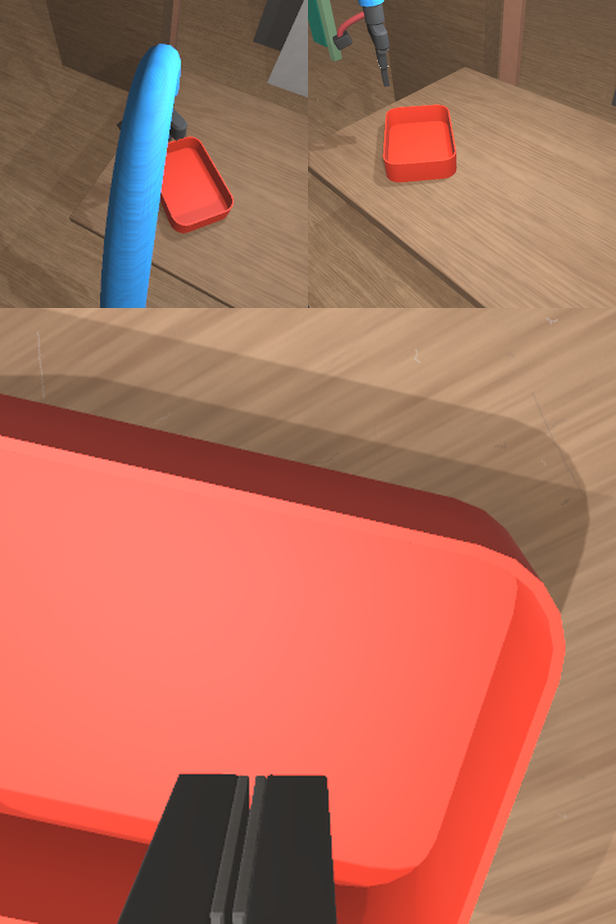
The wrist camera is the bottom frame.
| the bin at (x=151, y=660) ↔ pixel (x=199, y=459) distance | 0.094 m |
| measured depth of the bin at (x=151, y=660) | 0.319 m |
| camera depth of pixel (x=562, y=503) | 0.291 m |
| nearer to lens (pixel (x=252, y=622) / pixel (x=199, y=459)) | pixel (x=199, y=459) |
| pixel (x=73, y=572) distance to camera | 0.306 m |
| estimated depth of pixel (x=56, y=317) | 0.274 m |
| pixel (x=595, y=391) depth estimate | 0.276 m |
